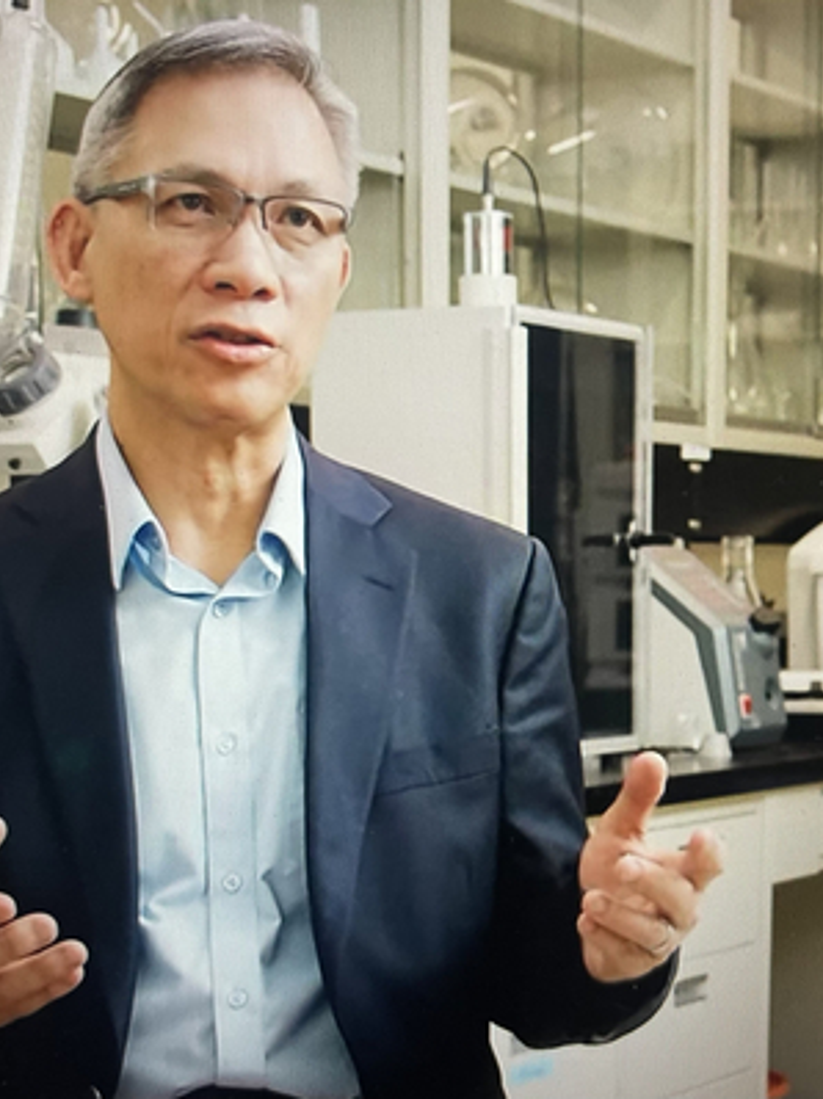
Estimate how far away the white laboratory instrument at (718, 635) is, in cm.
211.1
